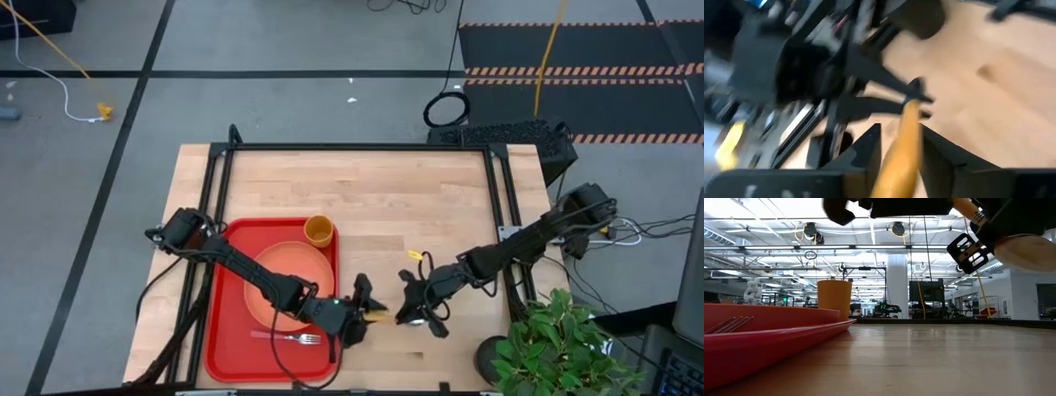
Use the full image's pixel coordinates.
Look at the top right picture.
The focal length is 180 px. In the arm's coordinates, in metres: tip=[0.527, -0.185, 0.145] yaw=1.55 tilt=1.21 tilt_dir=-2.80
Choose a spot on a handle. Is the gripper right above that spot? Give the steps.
Handle: at (905, 149)
Going straight down, the gripper lands at: (980, 180)
Offset right in the image ≈ 0.014 m (measured in the arm's xy plane; from this camera angle, the point appears left of the landing spot)
Offset up in the image ≈ -0.021 m (measured in the arm's xy plane; from this camera angle, the point appears above the landing spot)
Image right, in the arm's axes = (cos(yaw), sin(yaw)) = (cos(1.55), sin(1.55)) = (0.021, 1.000)
Image up, in the arm's axes = (-sin(yaw), cos(yaw)) = (-1.000, 0.021)
Move = offset right × image right + offset up × image up = 0.014 × (0.021, 1.000) + (-0.021) × (-1.000, 0.021) = (0.021, 0.014) m
Target = tip + move = (0.527, -0.185) + (0.021, 0.014) = (0.548, -0.171) m
Length of the move = √(0.021² + 0.014²) = 0.025 m
Lined up (within 0.02 m)? 0.025 ≥ 0.02, so no
